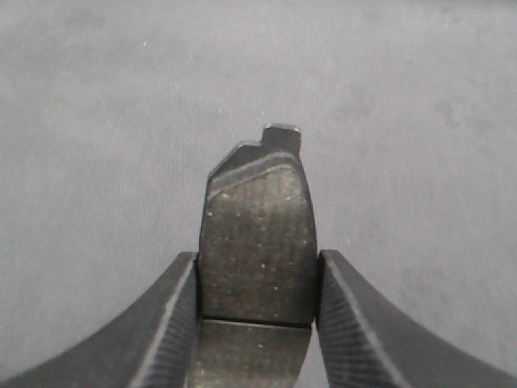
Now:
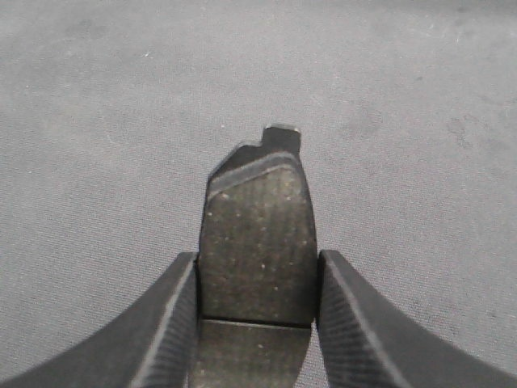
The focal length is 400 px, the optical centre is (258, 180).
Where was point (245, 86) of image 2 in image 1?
[241, 73]
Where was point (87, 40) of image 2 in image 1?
[85, 30]
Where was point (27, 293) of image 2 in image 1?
[32, 271]
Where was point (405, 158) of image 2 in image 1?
[396, 138]
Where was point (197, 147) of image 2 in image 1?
[195, 131]
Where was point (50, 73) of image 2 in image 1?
[50, 63]
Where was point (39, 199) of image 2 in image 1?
[42, 183]
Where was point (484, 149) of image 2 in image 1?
[472, 129]
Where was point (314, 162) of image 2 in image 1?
[309, 143]
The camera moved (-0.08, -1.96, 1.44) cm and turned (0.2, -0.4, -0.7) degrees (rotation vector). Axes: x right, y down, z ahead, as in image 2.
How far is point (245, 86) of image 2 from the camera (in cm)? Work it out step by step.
In image 1: (241, 73)
Lens distortion: small
With the camera's turn undone = (241, 73) rotated by (-0.2, 0.4, 0.7) degrees = (245, 74)
Shift in y = 74 - 86 = -12 px
Pixels from centre = 74 - 180 = -106 px
Depth = (focal length * move down - pixels from centre * move ahead) / shift = (400 * (-1.96) - (-106) * 1.44) / (-12) = (-784 - (-152.64)) / (-12) = -631.36 / (-12) = 52.6 cm
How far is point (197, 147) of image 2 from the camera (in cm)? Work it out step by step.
In image 1: (195, 131)
Lens distortion: small
With the camera's turn undone = (195, 131) rotated by (-0.2, 0.4, 0.7) degrees = (198, 132)
Shift in y = 132 - 147 = -15 px
Pixels from centre = 132 - 180 = -48 px
Depth = (focal length * move down - pixels from centre * move ahead) / shift = (400 * (-1.96) - (-48) * 1.44) / (-15) = (-784 - (-69.12)) / (-15) = -714.88 / (-15) = 47.7 cm
